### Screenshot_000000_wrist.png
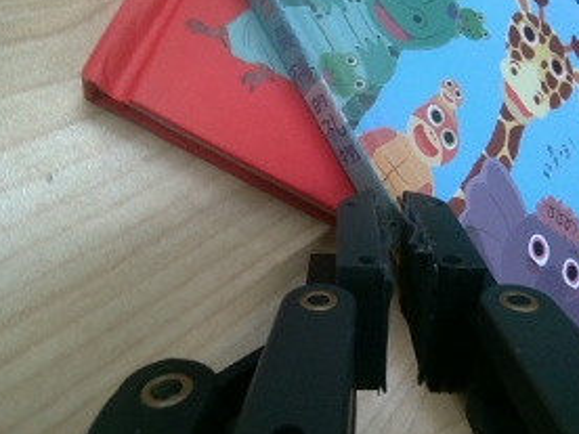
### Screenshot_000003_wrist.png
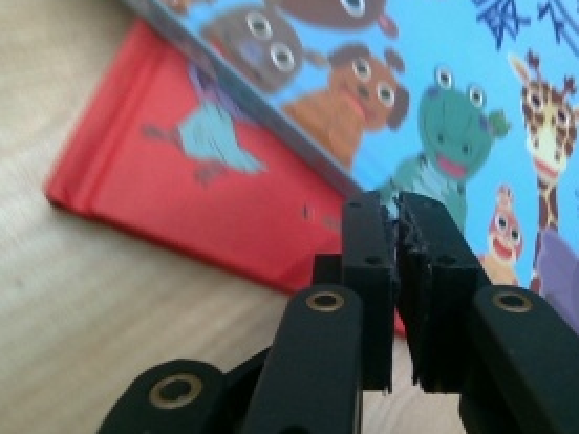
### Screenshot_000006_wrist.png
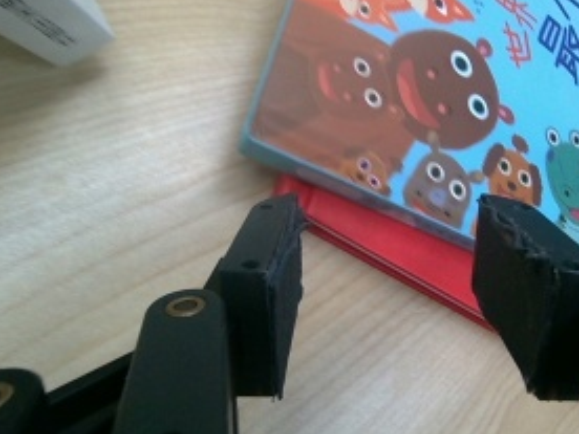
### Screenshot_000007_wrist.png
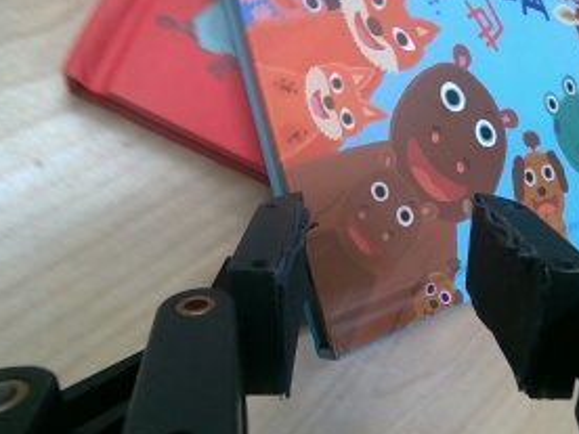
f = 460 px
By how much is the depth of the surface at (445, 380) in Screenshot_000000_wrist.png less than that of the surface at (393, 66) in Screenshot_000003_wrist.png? 5.8 cm.
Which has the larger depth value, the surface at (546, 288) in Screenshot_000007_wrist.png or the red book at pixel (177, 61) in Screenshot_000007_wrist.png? The red book at pixel (177, 61) in Screenshot_000007_wrist.png.
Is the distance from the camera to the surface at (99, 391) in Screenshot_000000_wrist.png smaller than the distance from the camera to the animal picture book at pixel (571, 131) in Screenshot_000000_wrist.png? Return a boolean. True
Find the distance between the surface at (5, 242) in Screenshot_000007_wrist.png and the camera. 10.5 cm.
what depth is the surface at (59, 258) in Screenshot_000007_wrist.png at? 10.9 cm.
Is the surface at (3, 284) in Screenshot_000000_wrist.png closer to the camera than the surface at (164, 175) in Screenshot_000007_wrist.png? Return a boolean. True
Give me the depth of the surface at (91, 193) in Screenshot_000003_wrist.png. 10.6 cm.
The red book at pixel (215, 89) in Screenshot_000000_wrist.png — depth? 10.2 cm.
